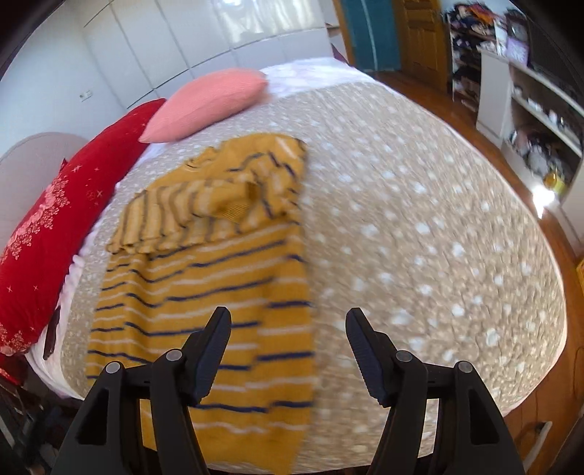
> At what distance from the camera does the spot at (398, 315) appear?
Roughly 17.1 centimeters
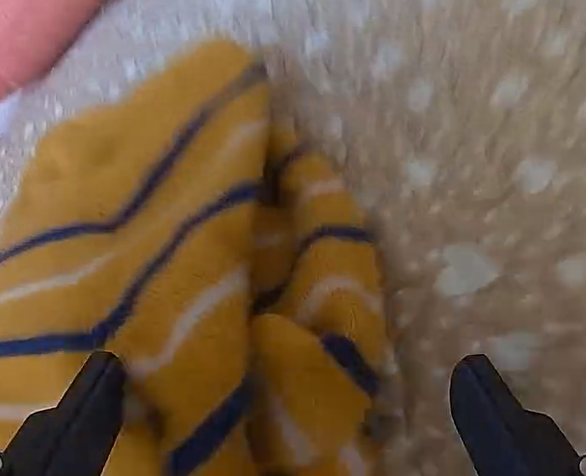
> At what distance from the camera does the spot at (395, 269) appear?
Roughly 15.4 centimeters
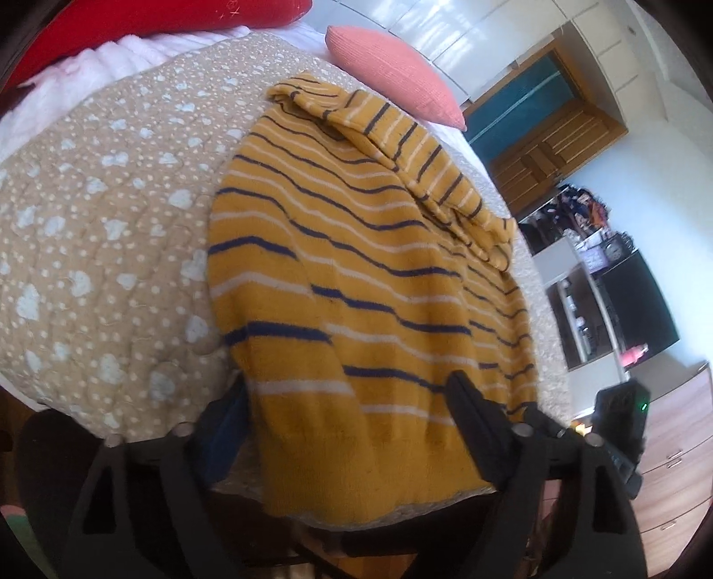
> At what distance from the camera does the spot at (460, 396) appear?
Roughly 9.7 centimeters
